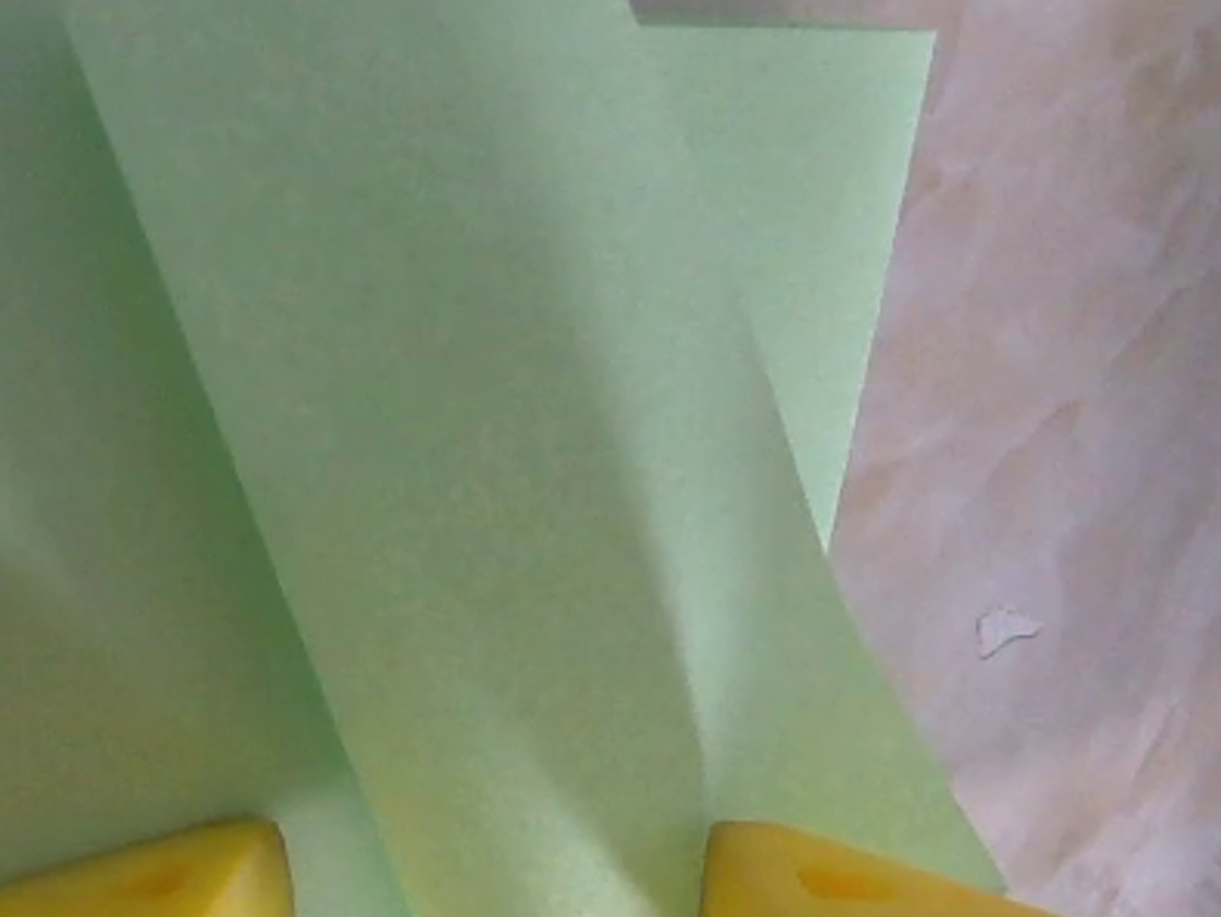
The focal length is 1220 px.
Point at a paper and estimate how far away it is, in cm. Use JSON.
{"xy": [407, 159], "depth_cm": 7.0}
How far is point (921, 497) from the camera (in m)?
0.133
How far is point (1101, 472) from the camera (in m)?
0.159
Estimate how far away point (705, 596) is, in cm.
8.5
